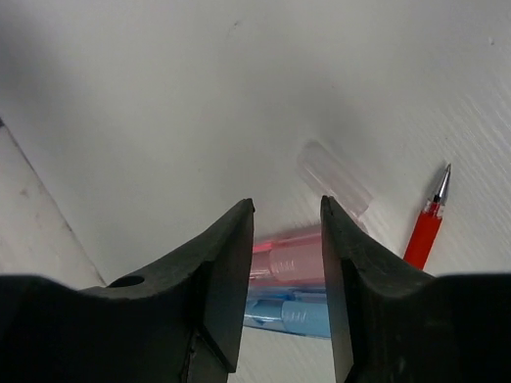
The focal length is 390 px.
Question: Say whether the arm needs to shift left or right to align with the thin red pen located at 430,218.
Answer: right

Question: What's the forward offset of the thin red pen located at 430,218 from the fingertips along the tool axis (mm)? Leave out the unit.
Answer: 11

